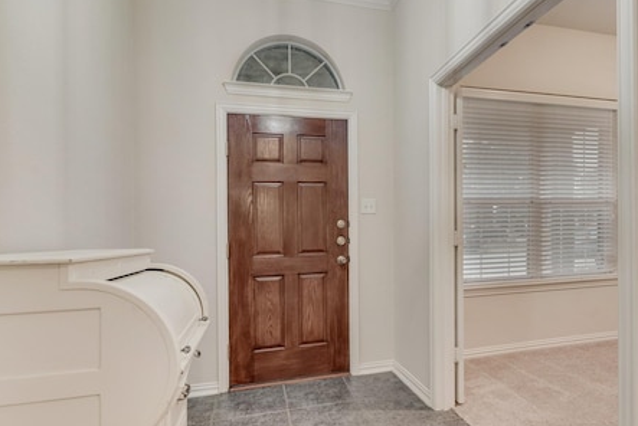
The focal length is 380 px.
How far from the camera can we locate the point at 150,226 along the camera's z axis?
271cm

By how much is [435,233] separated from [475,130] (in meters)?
1.31

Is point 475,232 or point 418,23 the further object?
point 475,232

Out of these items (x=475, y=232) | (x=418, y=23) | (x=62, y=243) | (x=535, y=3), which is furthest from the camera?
(x=475, y=232)

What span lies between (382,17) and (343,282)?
2.13 metres

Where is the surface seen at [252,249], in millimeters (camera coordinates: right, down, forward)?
(-455, 274, 2799)

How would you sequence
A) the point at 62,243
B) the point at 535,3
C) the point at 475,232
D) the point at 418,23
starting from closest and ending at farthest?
1. the point at 535,3
2. the point at 62,243
3. the point at 418,23
4. the point at 475,232

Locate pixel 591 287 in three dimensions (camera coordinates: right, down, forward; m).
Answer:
(2.51, 0.68, 3.14)

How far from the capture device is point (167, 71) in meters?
2.78

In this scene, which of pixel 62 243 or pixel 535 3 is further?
pixel 62 243

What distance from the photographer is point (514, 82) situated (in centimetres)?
305

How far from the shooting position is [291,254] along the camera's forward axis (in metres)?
2.83

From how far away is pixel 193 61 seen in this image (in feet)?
9.24

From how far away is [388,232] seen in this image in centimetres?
296

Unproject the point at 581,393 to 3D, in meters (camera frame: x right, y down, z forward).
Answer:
(1.74, 1.20, 2.24)

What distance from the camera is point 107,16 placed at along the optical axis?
2307 millimetres

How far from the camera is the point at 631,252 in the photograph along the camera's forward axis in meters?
0.97

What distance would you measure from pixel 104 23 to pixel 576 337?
4.20 m

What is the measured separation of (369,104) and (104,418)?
257 centimetres

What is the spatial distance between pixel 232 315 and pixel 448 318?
151cm

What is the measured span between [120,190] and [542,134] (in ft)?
10.7

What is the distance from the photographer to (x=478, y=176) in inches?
119
